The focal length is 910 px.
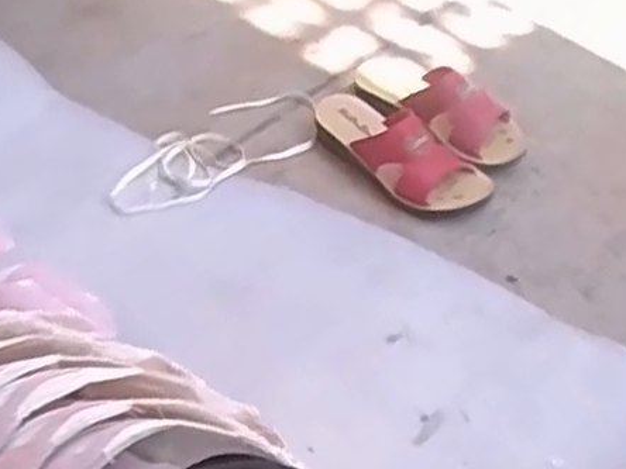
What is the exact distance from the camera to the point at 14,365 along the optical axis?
0.589m

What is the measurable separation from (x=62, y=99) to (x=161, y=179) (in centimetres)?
18.2

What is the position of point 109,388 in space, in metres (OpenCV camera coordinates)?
(-0.123, 0.093, 0.561)

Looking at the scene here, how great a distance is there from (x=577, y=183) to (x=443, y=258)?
0.171 meters

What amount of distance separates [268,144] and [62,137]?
238mm

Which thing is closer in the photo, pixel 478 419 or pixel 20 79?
pixel 478 419

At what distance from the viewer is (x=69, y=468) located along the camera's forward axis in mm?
510

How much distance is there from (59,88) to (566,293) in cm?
65.2

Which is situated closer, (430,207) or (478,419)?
(478,419)

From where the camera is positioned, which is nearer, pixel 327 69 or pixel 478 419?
pixel 478 419

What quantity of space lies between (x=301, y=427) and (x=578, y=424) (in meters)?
0.251

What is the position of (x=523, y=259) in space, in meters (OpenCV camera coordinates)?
(0.222, 0.027, 0.945)

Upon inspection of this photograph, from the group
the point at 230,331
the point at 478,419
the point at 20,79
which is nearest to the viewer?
the point at 478,419

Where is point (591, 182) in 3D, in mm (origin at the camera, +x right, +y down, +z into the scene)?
(301, -56, 968)

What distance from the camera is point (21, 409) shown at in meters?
0.549

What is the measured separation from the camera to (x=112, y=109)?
3.629 ft

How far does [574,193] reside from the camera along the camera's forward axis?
0.960 meters

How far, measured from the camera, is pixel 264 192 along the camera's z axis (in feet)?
3.331

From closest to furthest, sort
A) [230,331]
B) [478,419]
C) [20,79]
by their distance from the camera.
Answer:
[478,419]
[230,331]
[20,79]

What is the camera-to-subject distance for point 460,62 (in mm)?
1153

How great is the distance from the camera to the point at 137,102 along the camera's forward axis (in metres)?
1.109

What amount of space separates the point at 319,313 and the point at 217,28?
47.6cm

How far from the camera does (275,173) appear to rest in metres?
1.037
